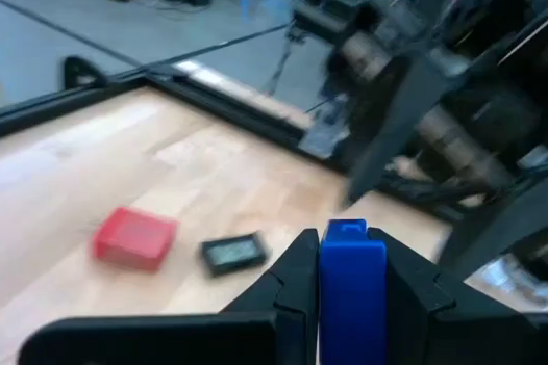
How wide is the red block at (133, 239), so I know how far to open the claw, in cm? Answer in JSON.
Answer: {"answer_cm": 5.8}
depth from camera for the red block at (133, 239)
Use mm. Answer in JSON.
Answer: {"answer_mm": 289}
